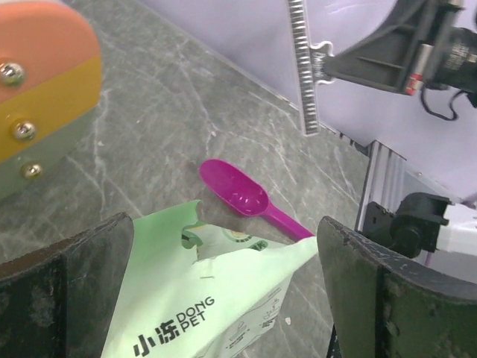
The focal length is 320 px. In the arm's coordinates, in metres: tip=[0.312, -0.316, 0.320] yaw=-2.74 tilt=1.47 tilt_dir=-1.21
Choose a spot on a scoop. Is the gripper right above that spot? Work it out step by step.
Scoop: at (243, 194)
Where the gripper would land: (171, 285)
Gap right in the image ≈ 0.126 m
Gap up in the image ≈ 0.200 m
Image right, in the arm's axes = (cos(yaw), sin(yaw)) = (cos(-2.74), sin(-2.74)) = (-0.920, -0.391)
Image up, in the arm's axes = (-sin(yaw), cos(yaw)) = (0.391, -0.920)
Move = gap right · image right + gap up · image up = 0.126 · (-0.920, -0.391) + 0.200 · (0.391, -0.920) = (-0.038, -0.233) m
Target = tip + move = (0.312, -0.316) + (-0.038, -0.233) = (0.274, -0.549) m
Length of the move = √((-0.038)² + (-0.233)²) = 0.236 m
Lined up (within 0.02 m)? 0.236 ≥ 0.02, so no
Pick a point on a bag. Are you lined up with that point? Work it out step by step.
Bag: at (208, 276)
Where the gripper would land: (171, 285)
Gap right in the image ≈ 0.030 m
Gap up in the image ≈ 0.012 m
Image right, in the arm's axes = (cos(yaw), sin(yaw)) = (cos(-2.74), sin(-2.74)) = (-0.920, -0.391)
Image up, in the arm's axes = (-sin(yaw), cos(yaw)) = (0.391, -0.920)
Move = gap right · image right + gap up · image up = 0.030 · (-0.920, -0.391) + 0.012 · (0.391, -0.920) = (-0.023, -0.023) m
Target = tip + move = (0.312, -0.316) + (-0.023, -0.023) = (0.289, -0.339) m
Length of the move = √((-0.023)² + (-0.023)²) = 0.033 m
Lined up (within 0.02 m)? 0.033 ≥ 0.02, so no
